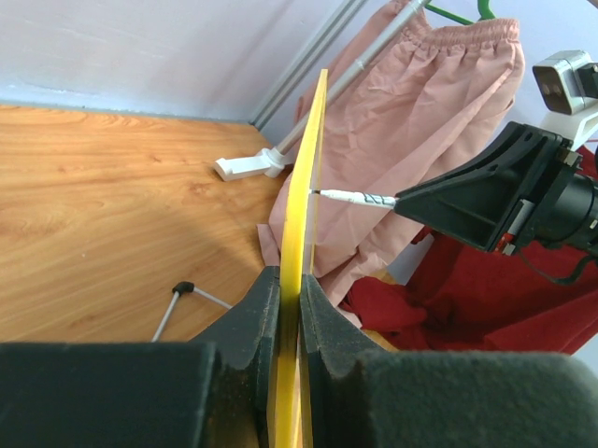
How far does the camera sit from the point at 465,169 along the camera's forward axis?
1.109ft

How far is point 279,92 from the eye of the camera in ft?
3.031

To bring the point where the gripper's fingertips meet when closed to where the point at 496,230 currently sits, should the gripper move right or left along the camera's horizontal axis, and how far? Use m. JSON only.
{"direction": "right", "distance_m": 0.158}

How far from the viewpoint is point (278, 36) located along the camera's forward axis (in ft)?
2.513

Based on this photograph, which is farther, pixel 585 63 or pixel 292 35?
pixel 292 35

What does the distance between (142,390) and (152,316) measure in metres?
0.362

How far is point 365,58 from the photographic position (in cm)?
66.8

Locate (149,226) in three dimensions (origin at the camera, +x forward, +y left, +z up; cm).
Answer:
(44.7, 16.8, -0.3)

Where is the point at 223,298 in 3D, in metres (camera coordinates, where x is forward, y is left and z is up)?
(0.448, 0.084, -0.083)

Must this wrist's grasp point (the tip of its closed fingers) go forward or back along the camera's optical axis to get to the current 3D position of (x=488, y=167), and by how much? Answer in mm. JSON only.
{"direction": "forward", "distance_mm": 164}

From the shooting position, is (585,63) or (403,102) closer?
(585,63)

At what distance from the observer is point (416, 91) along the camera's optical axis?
58.2cm

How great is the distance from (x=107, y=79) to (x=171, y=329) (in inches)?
14.52

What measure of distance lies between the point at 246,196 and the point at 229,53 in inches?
10.08

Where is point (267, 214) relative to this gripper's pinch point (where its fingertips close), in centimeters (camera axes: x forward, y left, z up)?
(51.5, 4.8, 3.6)

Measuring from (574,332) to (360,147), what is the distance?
0.401 m

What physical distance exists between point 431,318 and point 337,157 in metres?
0.323

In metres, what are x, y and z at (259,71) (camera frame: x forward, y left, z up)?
(0.814, 0.080, 0.308)

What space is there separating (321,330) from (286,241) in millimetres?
39

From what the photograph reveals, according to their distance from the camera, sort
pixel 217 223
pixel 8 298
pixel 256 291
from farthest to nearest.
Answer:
pixel 217 223 → pixel 8 298 → pixel 256 291

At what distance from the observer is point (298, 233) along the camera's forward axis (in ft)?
0.392

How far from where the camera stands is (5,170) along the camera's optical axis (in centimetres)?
36.5

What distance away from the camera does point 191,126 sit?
2.289 ft

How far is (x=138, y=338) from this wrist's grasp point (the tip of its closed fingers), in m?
0.245

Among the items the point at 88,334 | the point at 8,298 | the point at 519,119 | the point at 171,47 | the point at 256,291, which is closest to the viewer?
the point at 256,291

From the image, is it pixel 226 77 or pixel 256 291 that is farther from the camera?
pixel 226 77

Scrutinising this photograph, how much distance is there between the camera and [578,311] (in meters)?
0.561
